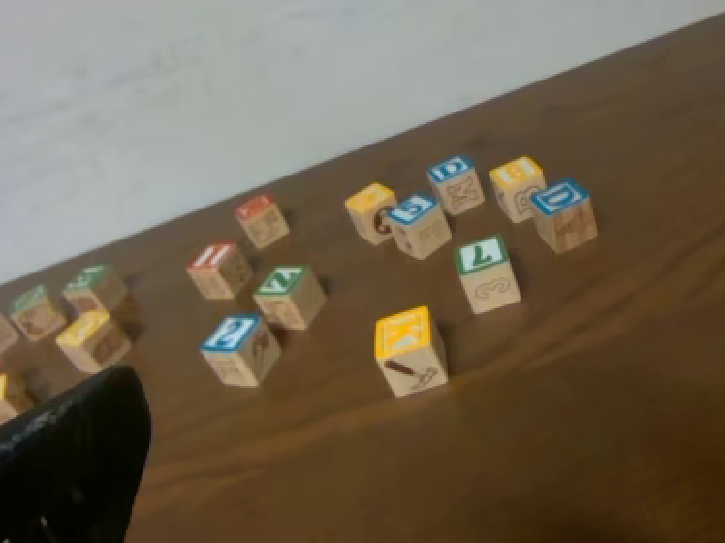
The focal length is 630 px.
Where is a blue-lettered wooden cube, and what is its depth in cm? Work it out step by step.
Location: (565, 220)
Endpoints: (549, 186), (579, 245)
Size in the image = sqrt((579 - 549)^2 + (245 - 186)^2) = 66 px
True size ≈ 4.2 cm
Depth = focal length * true size / size in the image = 630 * 4.2 / 66 = 40.1 cm
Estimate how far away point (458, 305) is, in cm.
38.5
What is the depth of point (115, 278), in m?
0.511
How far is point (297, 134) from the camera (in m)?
0.614
